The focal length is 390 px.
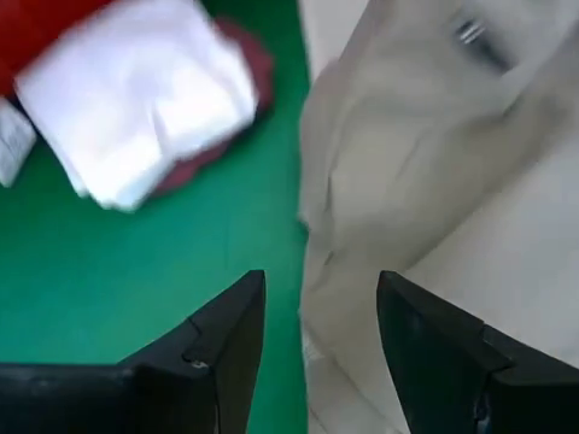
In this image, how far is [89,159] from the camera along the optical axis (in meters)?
0.240

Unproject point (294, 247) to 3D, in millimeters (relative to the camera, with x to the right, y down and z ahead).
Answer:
(3, 21, 268)

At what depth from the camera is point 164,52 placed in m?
0.246

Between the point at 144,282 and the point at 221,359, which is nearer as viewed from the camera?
the point at 221,359

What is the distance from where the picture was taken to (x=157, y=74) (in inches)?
9.60

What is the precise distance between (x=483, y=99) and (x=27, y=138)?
314 mm

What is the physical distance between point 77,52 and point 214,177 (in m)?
0.119

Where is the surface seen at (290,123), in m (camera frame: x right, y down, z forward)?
(0.000, -0.068, 0.287)

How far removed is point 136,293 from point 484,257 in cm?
22.6

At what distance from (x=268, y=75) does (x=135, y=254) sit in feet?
0.515

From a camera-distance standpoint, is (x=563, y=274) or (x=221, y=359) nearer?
(x=221, y=359)

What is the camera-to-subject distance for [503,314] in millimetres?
238

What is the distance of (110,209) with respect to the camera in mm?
273

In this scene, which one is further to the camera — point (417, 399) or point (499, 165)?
point (499, 165)

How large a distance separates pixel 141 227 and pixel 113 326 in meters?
0.069

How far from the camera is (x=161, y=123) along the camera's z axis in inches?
9.42

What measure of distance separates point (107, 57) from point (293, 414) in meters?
0.257

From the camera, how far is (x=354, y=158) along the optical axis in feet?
0.837

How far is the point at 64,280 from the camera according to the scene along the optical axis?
0.860 feet

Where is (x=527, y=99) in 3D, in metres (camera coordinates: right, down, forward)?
(0.163, -0.081, 0.273)

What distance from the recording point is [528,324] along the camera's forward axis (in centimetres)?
23.7
